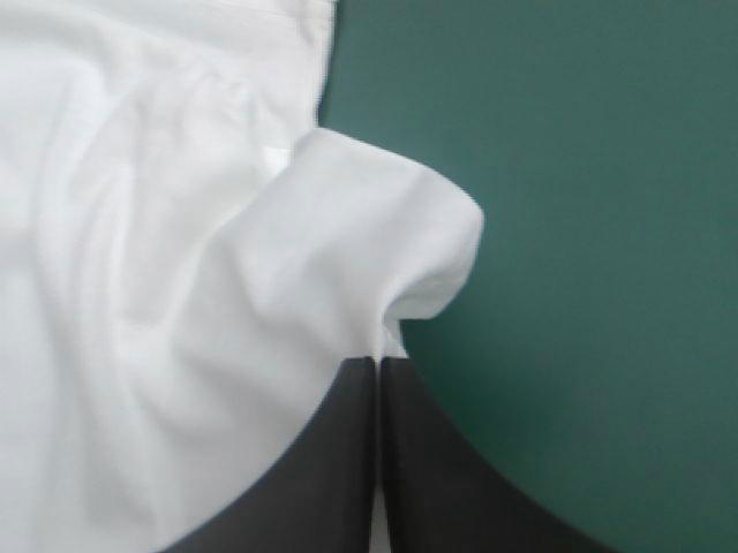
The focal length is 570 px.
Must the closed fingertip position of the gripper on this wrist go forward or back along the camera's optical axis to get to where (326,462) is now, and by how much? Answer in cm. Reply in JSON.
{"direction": "back", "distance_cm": 4.3}

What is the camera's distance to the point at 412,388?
0.102m

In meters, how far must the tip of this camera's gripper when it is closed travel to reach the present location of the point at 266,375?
0.070

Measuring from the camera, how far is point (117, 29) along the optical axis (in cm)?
23.0

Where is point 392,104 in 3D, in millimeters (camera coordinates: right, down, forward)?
(9, -55, 217)

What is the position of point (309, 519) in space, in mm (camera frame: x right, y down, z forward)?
(-7, 31, 66)

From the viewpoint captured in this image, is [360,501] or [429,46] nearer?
[360,501]

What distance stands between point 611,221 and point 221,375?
0.146 metres

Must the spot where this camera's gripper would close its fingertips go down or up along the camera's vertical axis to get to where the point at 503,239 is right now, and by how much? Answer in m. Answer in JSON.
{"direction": "up", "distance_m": 0.036}

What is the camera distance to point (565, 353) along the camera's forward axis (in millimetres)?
200

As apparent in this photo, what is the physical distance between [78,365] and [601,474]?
184 mm

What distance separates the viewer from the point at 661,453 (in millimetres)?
192

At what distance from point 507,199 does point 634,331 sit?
0.206 feet

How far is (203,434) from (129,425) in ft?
0.085

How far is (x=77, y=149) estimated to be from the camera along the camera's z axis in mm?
224

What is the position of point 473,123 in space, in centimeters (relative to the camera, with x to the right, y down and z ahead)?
(3.9, -4.7, 21.3)

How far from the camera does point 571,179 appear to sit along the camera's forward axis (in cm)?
20.7

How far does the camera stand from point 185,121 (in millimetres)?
221

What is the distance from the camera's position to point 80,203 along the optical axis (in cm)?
21.8

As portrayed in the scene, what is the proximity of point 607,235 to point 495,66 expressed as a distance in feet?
0.245

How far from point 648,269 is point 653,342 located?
2.5cm

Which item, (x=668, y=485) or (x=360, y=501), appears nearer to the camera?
(x=360, y=501)

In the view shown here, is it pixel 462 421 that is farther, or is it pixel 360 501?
pixel 462 421

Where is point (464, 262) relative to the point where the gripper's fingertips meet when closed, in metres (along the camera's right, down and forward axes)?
(0.032, -0.028, 0.077)

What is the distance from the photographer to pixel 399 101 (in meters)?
0.216
